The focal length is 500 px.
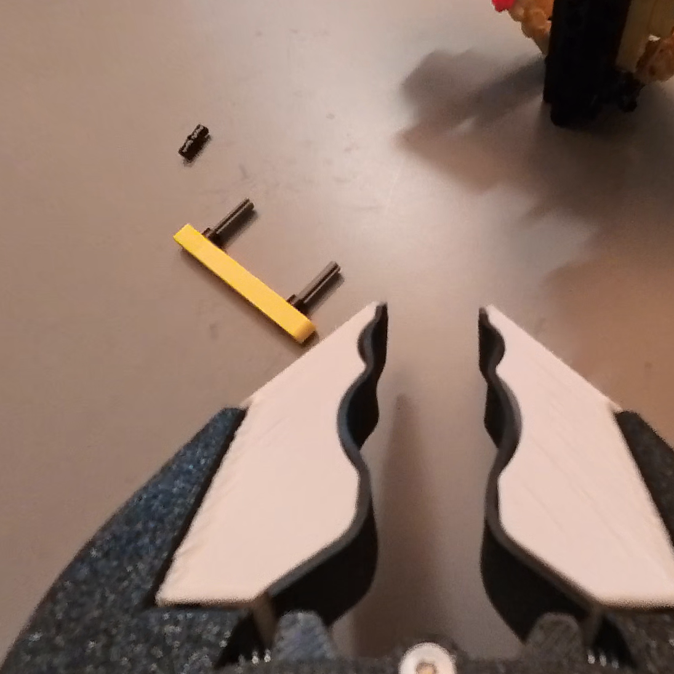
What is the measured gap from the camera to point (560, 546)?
0.207 ft

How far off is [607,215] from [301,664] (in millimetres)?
178

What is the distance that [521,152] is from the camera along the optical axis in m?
0.194

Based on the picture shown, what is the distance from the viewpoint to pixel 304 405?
0.322ft

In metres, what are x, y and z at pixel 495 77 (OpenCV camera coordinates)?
(0.072, -0.113, 0.213)

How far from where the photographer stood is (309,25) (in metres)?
0.255

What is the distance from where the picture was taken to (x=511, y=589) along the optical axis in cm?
6.9

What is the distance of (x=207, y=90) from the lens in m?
0.253

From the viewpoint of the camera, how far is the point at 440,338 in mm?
171

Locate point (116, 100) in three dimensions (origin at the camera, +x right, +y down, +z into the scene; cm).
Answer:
(-9.7, -10.9, 26.4)

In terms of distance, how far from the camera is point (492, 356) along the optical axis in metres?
0.121

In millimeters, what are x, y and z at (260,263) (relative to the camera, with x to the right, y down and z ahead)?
(-26, -27, 204)

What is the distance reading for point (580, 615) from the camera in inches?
2.26
